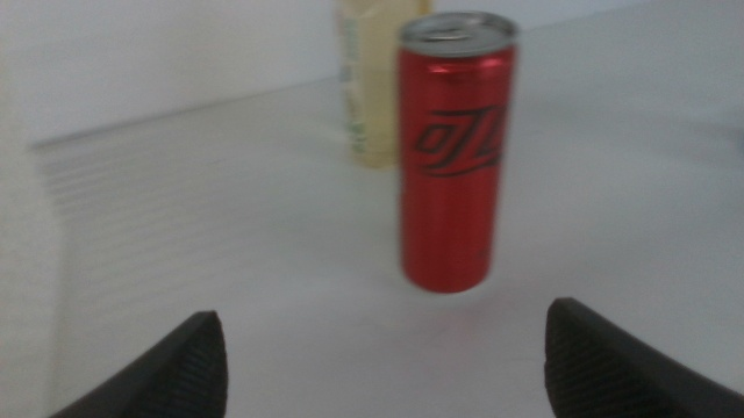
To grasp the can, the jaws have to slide right.
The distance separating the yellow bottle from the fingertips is 293 millimeters.
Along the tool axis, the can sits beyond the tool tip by 133 millimeters.
